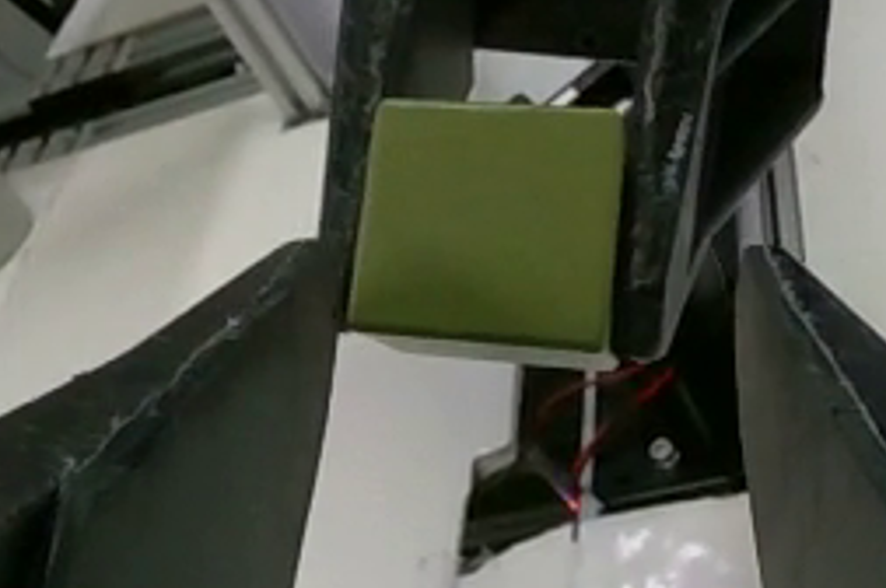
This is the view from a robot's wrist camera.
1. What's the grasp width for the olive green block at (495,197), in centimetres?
3.0
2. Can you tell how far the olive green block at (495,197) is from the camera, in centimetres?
16.4
